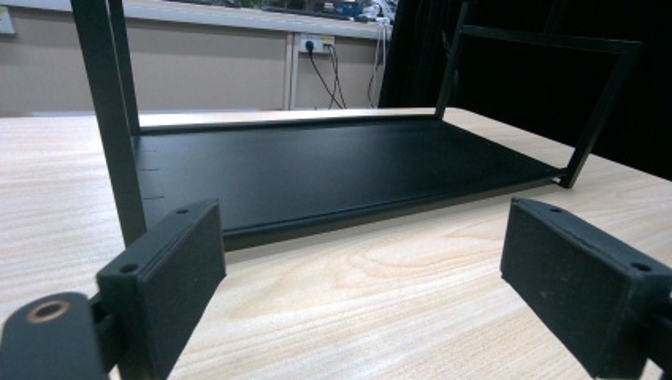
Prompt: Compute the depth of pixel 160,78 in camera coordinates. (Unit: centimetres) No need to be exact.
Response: Looks like 128 centimetres.

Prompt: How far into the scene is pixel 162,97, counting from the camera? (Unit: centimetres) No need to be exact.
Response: Roughly 131 centimetres.

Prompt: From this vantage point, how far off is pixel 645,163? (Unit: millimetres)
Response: I'd estimate 845 millimetres.

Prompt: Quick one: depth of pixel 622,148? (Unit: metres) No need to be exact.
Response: Roughly 0.88 metres.

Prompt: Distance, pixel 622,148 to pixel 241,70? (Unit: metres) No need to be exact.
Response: Roughly 1.28 metres.

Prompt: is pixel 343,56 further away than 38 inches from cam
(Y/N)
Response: Y

